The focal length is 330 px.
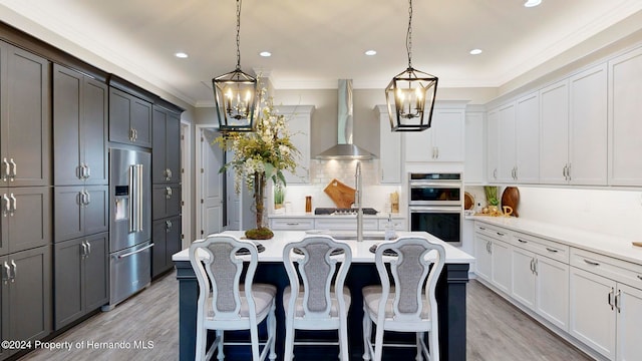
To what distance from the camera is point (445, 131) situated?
4.86 meters

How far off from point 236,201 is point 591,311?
283 inches

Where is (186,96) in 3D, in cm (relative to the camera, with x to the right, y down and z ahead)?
(-250, -156, 609)

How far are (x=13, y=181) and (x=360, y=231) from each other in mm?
2755

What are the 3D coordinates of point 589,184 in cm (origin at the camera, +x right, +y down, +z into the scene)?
(248, 3, 303)

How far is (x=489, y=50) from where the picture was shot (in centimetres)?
412

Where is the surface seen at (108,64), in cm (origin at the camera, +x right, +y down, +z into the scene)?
(-263, -144, 407)

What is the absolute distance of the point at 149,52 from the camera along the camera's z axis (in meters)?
4.17

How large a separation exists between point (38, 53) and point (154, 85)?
2.38m

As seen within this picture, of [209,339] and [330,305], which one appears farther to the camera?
[209,339]

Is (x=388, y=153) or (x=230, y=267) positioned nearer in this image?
(x=230, y=267)

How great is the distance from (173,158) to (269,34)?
8.24ft

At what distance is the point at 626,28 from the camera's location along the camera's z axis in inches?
120

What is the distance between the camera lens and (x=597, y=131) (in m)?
2.96

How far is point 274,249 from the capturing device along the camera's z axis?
99.3 inches

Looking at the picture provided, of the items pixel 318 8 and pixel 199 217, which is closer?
pixel 318 8

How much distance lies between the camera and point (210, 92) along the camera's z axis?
5.93 metres

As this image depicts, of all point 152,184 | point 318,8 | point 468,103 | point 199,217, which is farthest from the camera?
point 199,217

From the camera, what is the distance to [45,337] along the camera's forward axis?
286 cm

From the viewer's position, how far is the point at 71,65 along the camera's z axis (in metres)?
3.10

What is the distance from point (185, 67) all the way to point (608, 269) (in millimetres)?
5195

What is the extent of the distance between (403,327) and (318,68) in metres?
3.73

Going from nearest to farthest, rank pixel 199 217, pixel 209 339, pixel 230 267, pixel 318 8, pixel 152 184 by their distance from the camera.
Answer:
1. pixel 230 267
2. pixel 209 339
3. pixel 318 8
4. pixel 152 184
5. pixel 199 217
